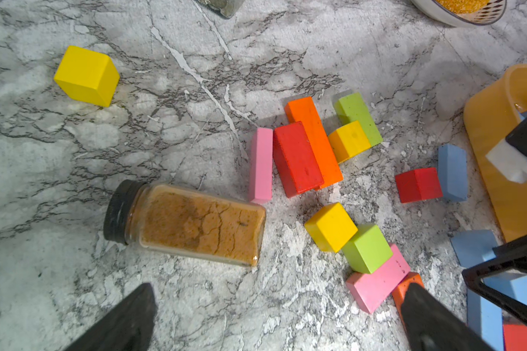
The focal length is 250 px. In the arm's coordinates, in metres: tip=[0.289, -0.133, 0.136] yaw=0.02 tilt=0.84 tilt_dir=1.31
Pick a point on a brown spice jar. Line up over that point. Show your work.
Brown spice jar: pixel (177, 220)
Spot straight below the gripper: (229, 267)
Offset right in the image ≈ -0.041 m
Offset up in the image ≈ 0.032 m
Image right, in the arm's axes = (cos(yaw), sin(yaw)) = (cos(0.02), sin(0.02)) = (1.000, 0.020)
Image up, in the arm's axes = (-sin(yaw), cos(yaw)) = (-0.020, 1.000)
Move = offset right * image right + offset up * image up = -0.041 * (1.000, 0.020) + 0.032 * (-0.020, 1.000) = (-0.042, 0.031) m
Target = tip + move = (0.289, -0.133) + (-0.042, 0.031) = (0.247, -0.102) m
Length of the move = sqrt((-0.042)^2 + 0.031^2) = 0.052 m
Lined up already (within 0.02 m)? 0.052 >= 0.02, so no
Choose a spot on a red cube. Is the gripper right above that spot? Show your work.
Red cube: pixel (417, 183)
Spot straight below the gripper: (229, 267)
Offset right in the image ≈ 0.179 m
Offset up in the image ≈ 0.070 m
Image right, in the arm's axes = (cos(yaw), sin(yaw)) = (cos(0.02), sin(0.02)) = (1.000, 0.020)
Image up, in the arm's axes = (-sin(yaw), cos(yaw)) = (-0.020, 1.000)
Move = offset right * image right + offset up * image up = 0.179 * (1.000, 0.020) + 0.070 * (-0.020, 1.000) = (0.178, 0.074) m
Target = tip + move = (0.289, -0.133) + (0.178, 0.074) = (0.467, -0.059) m
Length of the move = sqrt(0.178^2 + 0.074^2) = 0.193 m
Lined up (within 0.02 m)? 0.193 >= 0.02, so no
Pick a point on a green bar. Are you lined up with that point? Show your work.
Green bar: pixel (352, 110)
Spot straight below the gripper: (229, 267)
Offset right in the image ≈ 0.121 m
Offset up in the image ≈ 0.144 m
Image right, in the arm's axes = (cos(yaw), sin(yaw)) = (cos(0.02), sin(0.02)) = (1.000, 0.020)
Image up, in the arm's axes = (-sin(yaw), cos(yaw)) = (-0.020, 1.000)
Move = offset right * image right + offset up * image up = 0.121 * (1.000, 0.020) + 0.144 * (-0.020, 1.000) = (0.118, 0.146) m
Target = tip + move = (0.289, -0.133) + (0.118, 0.146) = (0.407, 0.013) m
Length of the move = sqrt(0.118^2 + 0.146^2) = 0.188 m
Lined up (within 0.02 m)? 0.188 >= 0.02, so no
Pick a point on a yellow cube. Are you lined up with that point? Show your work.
Yellow cube: pixel (88, 76)
Spot straight below the gripper: (229, 267)
Offset right in the image ≈ -0.117 m
Offset up in the image ≈ 0.130 m
Image right, in the arm's axes = (cos(yaw), sin(yaw)) = (cos(0.02), sin(0.02)) = (1.000, 0.020)
Image up, in the arm's axes = (-sin(yaw), cos(yaw)) = (-0.020, 1.000)
Move = offset right * image right + offset up * image up = -0.117 * (1.000, 0.020) + 0.130 * (-0.020, 1.000) = (-0.120, 0.128) m
Target = tip + move = (0.289, -0.133) + (-0.120, 0.128) = (0.169, -0.005) m
Length of the move = sqrt((-0.120)^2 + 0.128^2) = 0.175 m
Lined up (within 0.02 m)? 0.175 >= 0.02, so no
